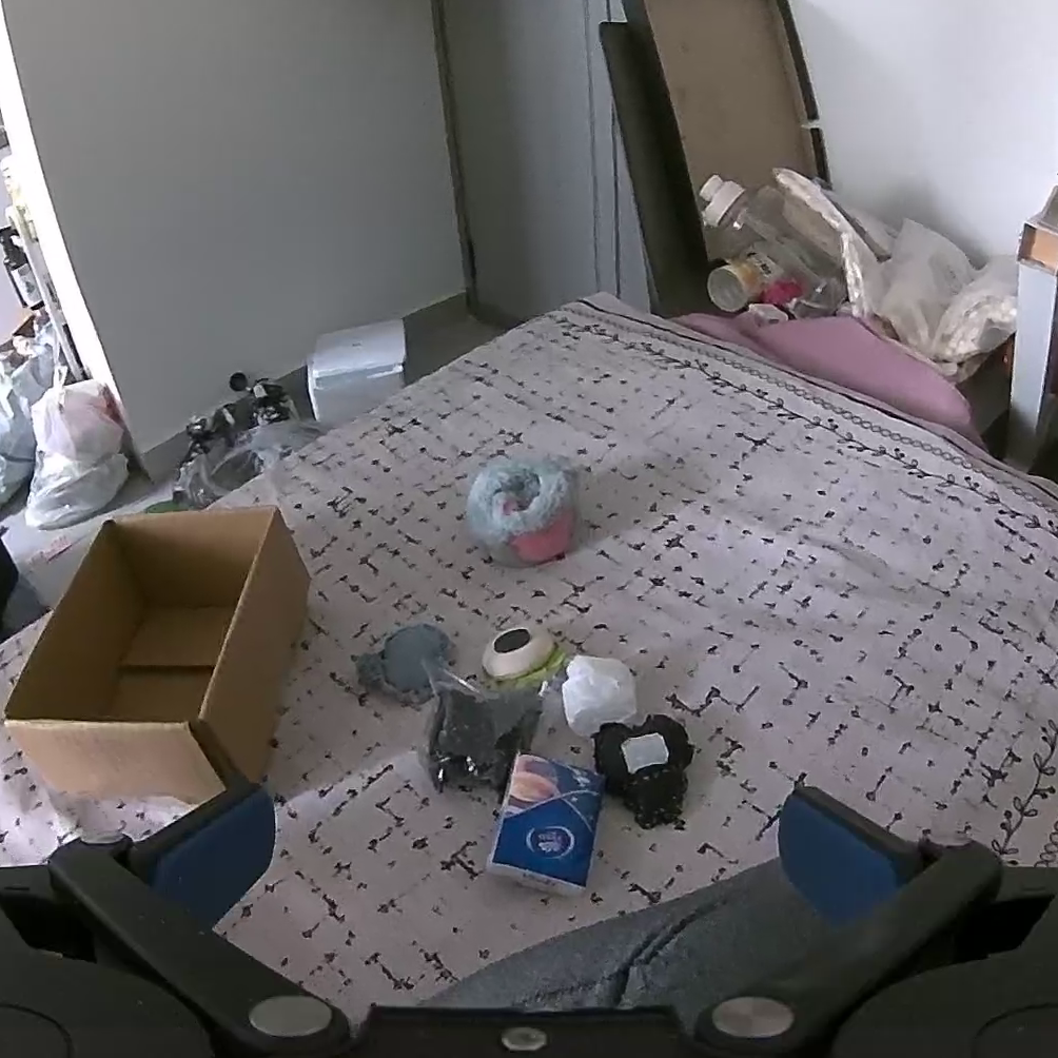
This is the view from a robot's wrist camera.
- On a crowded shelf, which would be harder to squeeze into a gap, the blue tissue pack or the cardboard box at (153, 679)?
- The cardboard box.
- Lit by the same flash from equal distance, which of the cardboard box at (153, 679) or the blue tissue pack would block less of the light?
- The blue tissue pack.
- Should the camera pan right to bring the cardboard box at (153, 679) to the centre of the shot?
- No.
